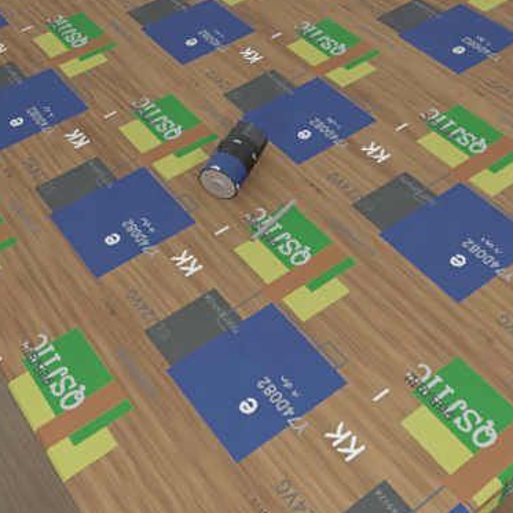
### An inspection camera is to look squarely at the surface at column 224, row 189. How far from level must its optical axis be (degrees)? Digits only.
3

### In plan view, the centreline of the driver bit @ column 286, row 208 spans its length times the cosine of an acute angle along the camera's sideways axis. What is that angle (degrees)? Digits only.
48

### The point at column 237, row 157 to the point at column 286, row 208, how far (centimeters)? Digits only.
6

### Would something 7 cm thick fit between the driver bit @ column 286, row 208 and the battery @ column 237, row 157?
no

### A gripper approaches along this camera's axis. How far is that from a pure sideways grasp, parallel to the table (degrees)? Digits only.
49

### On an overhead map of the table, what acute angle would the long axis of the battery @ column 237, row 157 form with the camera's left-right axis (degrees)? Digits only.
67

